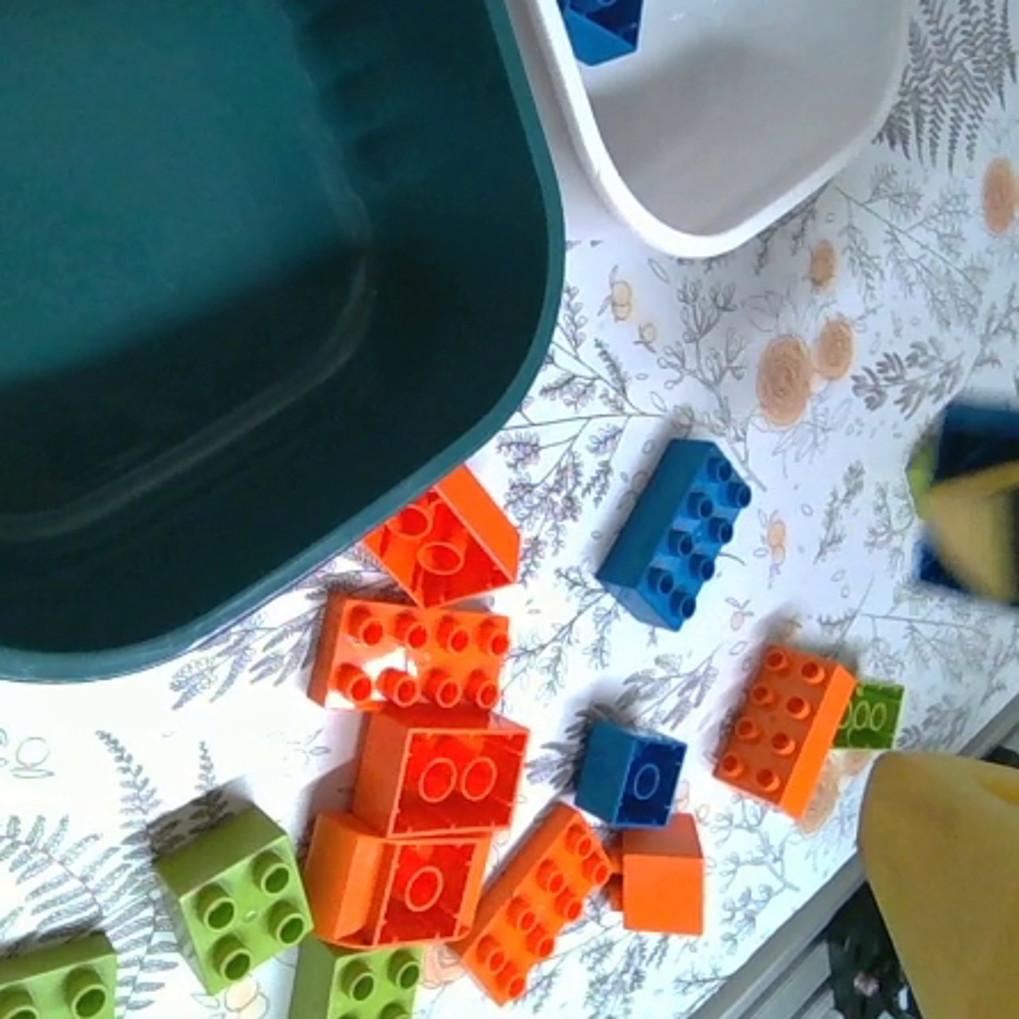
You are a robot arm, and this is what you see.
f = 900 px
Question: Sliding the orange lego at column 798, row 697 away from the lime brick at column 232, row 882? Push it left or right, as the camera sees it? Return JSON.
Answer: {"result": "right"}

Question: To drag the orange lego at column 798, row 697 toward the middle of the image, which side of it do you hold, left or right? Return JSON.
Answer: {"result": "left"}

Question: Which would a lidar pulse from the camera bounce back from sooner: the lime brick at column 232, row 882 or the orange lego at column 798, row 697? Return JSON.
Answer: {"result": "the lime brick"}

